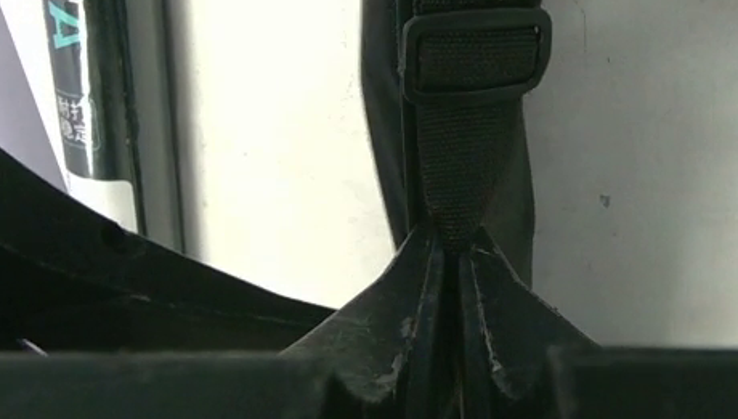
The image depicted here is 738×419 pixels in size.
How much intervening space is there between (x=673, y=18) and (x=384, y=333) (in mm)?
185

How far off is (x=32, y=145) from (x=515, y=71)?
0.629 meters

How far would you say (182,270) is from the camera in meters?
0.170

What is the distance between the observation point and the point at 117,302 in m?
0.158

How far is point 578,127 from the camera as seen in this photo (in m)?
0.260

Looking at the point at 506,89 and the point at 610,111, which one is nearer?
the point at 506,89

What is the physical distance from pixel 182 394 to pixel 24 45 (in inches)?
25.78

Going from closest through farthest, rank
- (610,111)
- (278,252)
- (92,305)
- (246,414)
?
(246,414) < (92,305) < (610,111) < (278,252)

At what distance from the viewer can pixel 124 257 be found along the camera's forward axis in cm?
16.1

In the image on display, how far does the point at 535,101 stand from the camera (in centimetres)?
27.1

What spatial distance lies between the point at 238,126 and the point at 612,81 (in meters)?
0.242

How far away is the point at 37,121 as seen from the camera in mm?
669

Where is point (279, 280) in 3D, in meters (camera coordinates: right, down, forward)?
(-0.053, 0.043, 0.447)

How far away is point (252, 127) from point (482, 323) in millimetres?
339

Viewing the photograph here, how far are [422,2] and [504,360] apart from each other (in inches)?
2.70

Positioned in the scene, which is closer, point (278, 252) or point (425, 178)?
point (425, 178)

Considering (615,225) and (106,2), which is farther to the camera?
(106,2)

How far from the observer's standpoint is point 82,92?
42.4 centimetres

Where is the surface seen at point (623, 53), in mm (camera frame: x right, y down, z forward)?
(91, -56, 237)

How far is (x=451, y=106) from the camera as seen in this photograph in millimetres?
130

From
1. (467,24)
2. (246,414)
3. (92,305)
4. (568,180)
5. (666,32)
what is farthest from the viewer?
(568,180)

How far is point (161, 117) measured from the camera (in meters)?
0.454

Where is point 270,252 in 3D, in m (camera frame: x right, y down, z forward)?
(-0.059, 0.026, 0.442)
